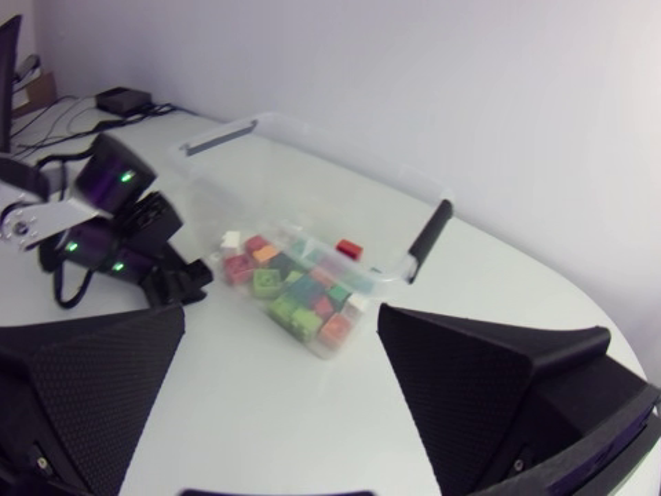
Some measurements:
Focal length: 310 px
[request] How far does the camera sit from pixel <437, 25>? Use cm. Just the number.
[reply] 43.6
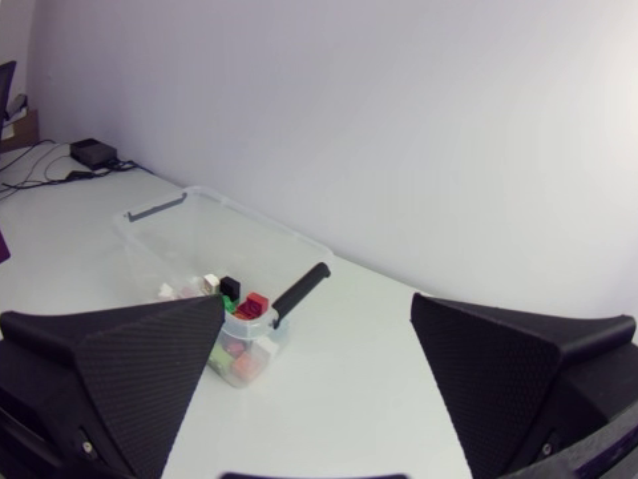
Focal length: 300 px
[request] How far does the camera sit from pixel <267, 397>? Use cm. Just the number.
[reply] 38.2
